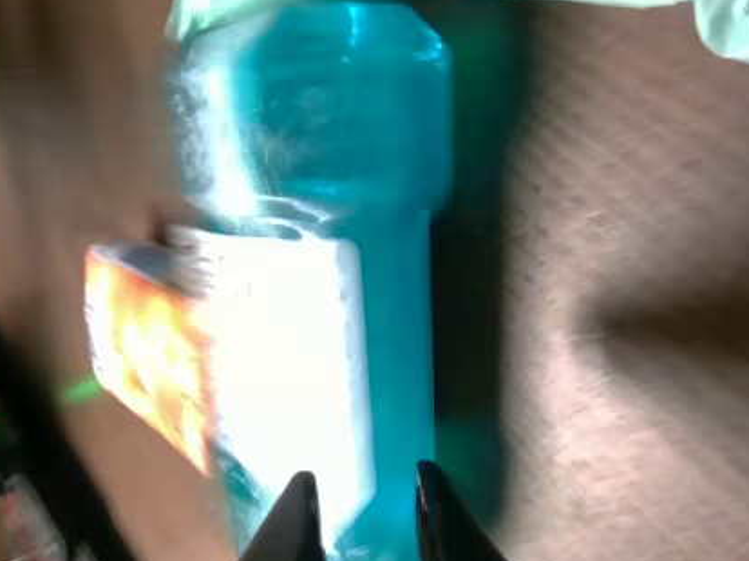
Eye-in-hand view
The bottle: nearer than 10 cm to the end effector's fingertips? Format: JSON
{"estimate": true}
